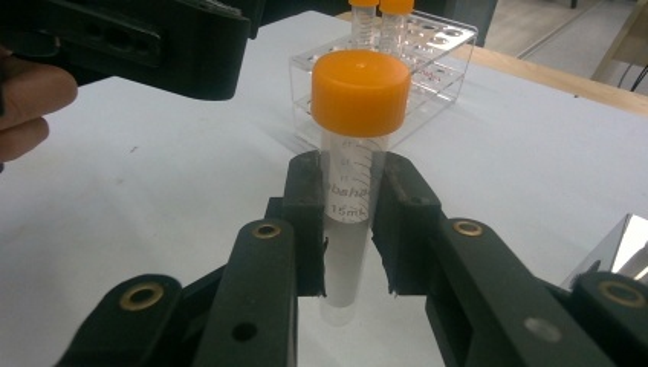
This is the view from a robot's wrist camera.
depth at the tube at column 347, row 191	82 millimetres.
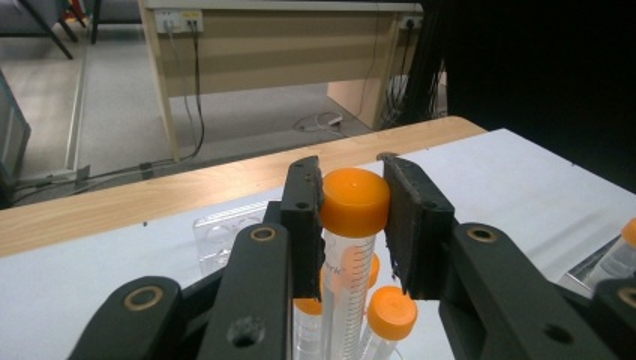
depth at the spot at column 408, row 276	82 millimetres.
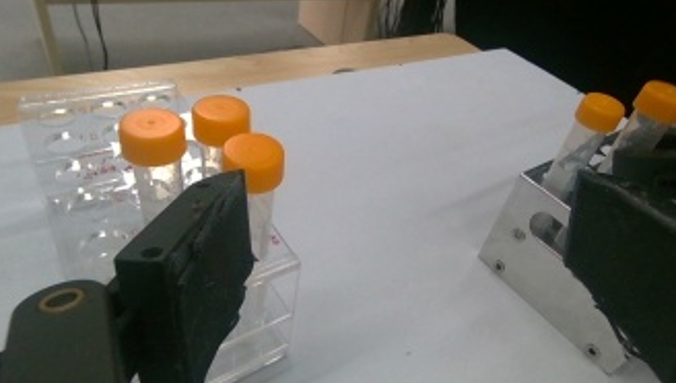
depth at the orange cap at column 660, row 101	191 millimetres.
